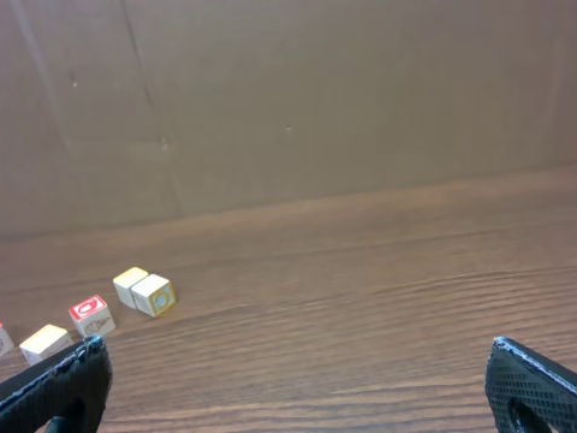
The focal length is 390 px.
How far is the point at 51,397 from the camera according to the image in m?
0.07

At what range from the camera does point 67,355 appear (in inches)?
3.17

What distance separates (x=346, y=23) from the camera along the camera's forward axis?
53.2cm

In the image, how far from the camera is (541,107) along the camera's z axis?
0.58 metres

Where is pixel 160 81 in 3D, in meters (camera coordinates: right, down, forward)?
(-0.183, -0.194, 0.561)

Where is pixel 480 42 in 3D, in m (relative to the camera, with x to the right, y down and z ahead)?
(0.273, -0.247, 0.544)

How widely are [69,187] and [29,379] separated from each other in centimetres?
63.8

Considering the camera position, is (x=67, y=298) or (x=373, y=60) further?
(x=373, y=60)

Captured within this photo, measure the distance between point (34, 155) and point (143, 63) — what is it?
231 mm

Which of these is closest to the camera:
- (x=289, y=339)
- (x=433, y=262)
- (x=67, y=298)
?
(x=289, y=339)

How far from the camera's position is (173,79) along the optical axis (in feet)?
1.84

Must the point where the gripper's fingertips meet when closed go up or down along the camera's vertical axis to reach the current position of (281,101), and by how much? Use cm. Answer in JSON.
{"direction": "up", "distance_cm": 20.4}

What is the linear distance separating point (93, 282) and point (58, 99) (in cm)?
27.7

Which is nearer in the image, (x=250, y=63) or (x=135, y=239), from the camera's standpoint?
(x=250, y=63)

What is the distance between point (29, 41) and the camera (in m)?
0.54

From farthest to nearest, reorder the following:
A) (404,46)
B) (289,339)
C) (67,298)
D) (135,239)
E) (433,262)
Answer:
1. (135,239)
2. (404,46)
3. (67,298)
4. (433,262)
5. (289,339)

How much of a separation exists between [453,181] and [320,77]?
0.879ft

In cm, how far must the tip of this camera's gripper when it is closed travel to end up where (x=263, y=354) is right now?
26.7

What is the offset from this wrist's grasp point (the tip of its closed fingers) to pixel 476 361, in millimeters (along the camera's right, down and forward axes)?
(147, 80, 208)

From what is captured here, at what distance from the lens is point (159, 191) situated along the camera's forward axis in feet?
2.07

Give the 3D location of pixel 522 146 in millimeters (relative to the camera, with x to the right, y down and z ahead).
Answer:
(373, -112, 610)

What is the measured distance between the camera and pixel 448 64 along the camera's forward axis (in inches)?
21.88

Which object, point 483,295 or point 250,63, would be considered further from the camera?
point 250,63

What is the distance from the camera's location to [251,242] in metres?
0.53

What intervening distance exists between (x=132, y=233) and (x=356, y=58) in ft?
1.40

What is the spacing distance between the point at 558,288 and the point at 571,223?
14.2cm

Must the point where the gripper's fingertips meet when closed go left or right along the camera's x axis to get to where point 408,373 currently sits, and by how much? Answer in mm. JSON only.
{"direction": "right", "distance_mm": 92}
